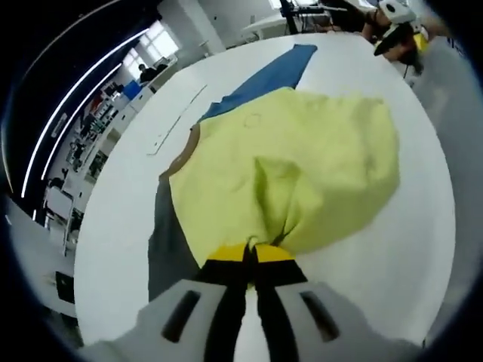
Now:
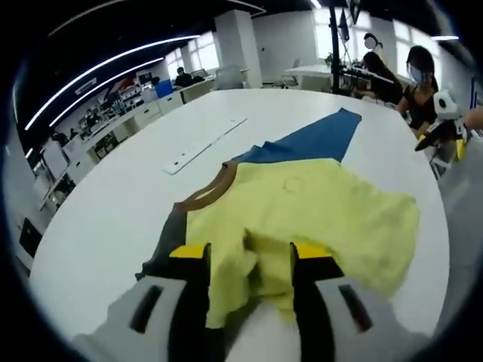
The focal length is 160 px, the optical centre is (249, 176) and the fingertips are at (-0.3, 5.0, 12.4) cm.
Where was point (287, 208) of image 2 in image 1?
[251, 141]
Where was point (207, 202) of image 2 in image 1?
[183, 162]
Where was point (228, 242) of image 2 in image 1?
[209, 187]
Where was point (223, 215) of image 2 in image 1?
[199, 167]
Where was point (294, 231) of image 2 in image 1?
[263, 156]
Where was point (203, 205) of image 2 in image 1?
[180, 167]
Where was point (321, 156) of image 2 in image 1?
[273, 89]
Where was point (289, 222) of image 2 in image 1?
[257, 151]
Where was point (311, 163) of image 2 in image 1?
[265, 98]
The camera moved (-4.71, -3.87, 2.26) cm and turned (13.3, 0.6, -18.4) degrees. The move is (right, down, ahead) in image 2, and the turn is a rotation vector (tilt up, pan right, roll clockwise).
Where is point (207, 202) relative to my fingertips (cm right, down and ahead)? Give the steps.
In image 1: (183, 162)
Lens distortion: too large to triangulate
Depth ≈ 22.5 cm
Right of the camera = (x - centre x) * depth / focal length = (207 - 249) * 22.5 / 160 = -5.9 cm
Down from the camera = (y - centre y) * depth / focal length = (202 - 176) * 22.5 / 160 = 3.7 cm
Offset = (right, down, depth) - fingertips = (-5.9, 3.7, 22.5) - (-0.3, 5.0, 12.4) = (-5.6, -1.3, 10.1) cm
Between the fingers? no
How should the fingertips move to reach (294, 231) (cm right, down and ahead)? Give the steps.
In image 1: (263, 156)
Lens distortion: too large to triangulate
Depth ≈ 17.2 cm
Right of the camera ≈ 5.3 cm
Down from the camera ≈ 6.3 cm
Offset = (right, down, depth) - fingertips = (5.3, 6.3, 17.2) - (-0.3, 5.0, 12.4) = (5.6, 1.3, 4.8) cm
Between the fingers? no
